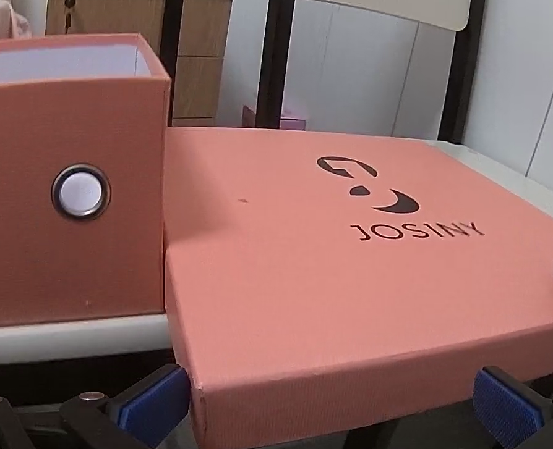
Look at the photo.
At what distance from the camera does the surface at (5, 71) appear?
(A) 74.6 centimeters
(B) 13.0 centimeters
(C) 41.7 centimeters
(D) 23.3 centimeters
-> C
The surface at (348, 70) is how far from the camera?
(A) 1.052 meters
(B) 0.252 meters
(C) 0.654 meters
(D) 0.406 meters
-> A
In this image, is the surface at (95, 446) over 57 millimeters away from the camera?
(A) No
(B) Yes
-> B
